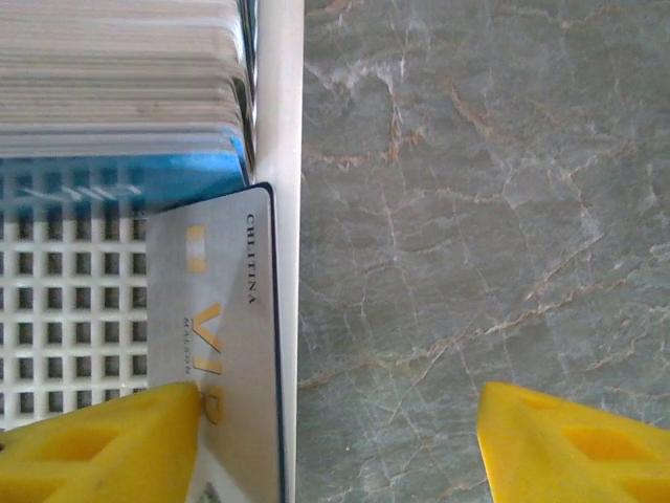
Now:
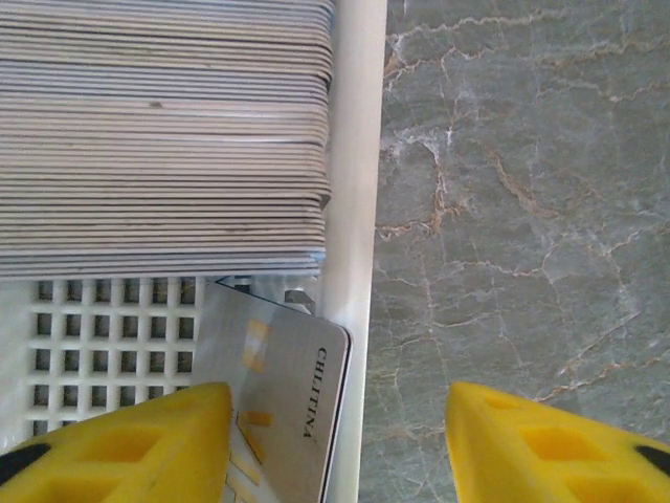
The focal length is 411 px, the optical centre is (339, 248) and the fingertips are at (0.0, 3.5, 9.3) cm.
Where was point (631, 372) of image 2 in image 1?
[598, 294]
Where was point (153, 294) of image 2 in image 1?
[105, 231]
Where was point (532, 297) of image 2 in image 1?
[494, 222]
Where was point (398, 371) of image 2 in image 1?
[364, 300]
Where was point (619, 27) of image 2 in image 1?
out of view
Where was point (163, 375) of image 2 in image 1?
[118, 310]
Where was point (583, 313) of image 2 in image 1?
[547, 238]
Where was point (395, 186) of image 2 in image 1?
[350, 116]
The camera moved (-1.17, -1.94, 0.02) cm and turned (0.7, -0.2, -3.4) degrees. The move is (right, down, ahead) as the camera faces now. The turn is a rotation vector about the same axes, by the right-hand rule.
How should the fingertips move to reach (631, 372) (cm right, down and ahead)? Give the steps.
Same point in image 1: (598, 294)
Lens distortion: small
Corrected for the turn = (598, 294) rotated by (-0.7, 0.2, 3.4) degrees = (597, 315)
Parallax in y = 315 - 372 = -57 px
Pixels from centre = 315 - 248 = 67 px
Depth = (focal length * move down - pixels from centre * move ahead) / parallax = (411 * (-1.94) - 67 * 0.02) / (-57) = (-797.34 - 1.34) / (-57) = -798.68 / (-57) = 14.0 cm
Right of the camera: about 10.1 cm
Down from the camera: about 4.3 cm
Offset = (right, down, depth) - fingertips = (10.1, 4.3, 14.0) - (0.0, 3.5, 9.3) = (10.1, 0.8, 4.7) cm
Between the fingers? no
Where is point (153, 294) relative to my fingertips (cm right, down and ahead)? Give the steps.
Same point in image 1: (105, 231)
Lens distortion: small
Corrected for the turn = (105, 231) rotated by (-0.7, 0.2, 3.4) degrees = (108, 222)
Parallax in y = 222 - 294 = -72 px
Pixels from centre = 222 - 248 = -26 px
Depth = (focal length * move down - pixels from centre * move ahead) / parallax = (411 * (-1.94) - (-26) * 0.02) / (-72) = (-797.34 - (-0.52)) / (-72) = -796.82 / (-72) = 11.1 cm
Right of the camera = (x - centre x) * depth / focal length = (153 - 339) * 11.1 / 411 = -5.0 cm
Down from the camera = (y - centre y) * depth / focal length = (294 - 248) * 11.1 / 411 = 1.2 cm
Offset = (right, down, depth) - fingertips = (-5.0, 1.2, 11.1) - (0.0, 3.5, 9.3) = (-5.0, -2.3, 1.8) cm
Between the fingers? no
